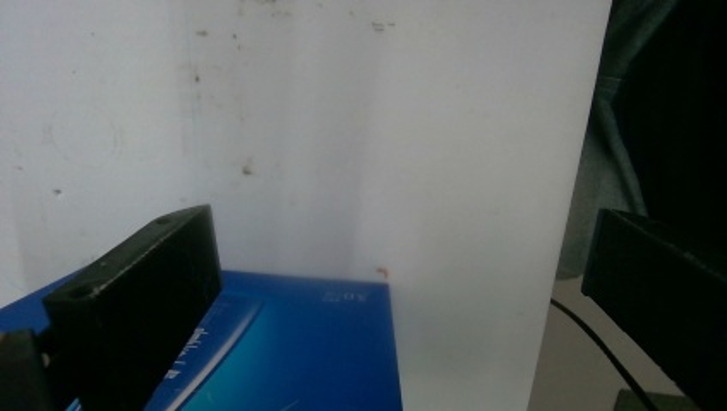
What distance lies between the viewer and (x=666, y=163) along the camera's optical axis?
343 mm

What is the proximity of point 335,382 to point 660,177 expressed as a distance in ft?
1.164

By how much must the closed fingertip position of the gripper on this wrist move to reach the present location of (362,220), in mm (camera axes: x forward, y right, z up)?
(187, -11, -4)

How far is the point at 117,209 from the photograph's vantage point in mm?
300

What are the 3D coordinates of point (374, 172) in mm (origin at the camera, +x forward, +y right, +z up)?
(291, 8, 26)

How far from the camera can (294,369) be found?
0.200 meters

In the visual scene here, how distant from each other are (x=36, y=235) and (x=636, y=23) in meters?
0.567

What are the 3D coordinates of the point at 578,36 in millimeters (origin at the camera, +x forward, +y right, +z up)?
(264, 154, 121)

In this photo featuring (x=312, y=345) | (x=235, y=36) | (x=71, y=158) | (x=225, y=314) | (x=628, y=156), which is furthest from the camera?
(x=628, y=156)

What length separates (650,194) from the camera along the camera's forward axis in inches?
14.16

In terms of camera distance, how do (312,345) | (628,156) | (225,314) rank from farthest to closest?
(628,156), (225,314), (312,345)

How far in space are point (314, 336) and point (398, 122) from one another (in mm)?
163

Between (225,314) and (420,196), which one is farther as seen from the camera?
(420,196)

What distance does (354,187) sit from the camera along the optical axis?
29.3cm

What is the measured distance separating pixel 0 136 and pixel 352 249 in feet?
0.937

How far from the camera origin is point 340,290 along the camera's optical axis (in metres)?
0.294

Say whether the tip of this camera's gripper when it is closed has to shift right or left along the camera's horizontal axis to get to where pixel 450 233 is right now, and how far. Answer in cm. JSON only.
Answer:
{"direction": "right", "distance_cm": 6.0}

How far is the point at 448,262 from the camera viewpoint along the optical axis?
1.014 ft

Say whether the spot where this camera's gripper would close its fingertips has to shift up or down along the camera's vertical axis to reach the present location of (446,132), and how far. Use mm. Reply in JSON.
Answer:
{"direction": "up", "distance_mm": 63}

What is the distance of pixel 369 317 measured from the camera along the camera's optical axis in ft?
0.846

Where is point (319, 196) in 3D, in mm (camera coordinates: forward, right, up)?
(295, -35, 8)

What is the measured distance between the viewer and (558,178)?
0.290 metres

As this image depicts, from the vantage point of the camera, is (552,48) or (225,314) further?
(552,48)

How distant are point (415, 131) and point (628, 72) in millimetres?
246

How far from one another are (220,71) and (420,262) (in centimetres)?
21.5

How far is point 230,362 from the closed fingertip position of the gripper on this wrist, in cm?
14.3

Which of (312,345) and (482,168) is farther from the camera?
(482,168)
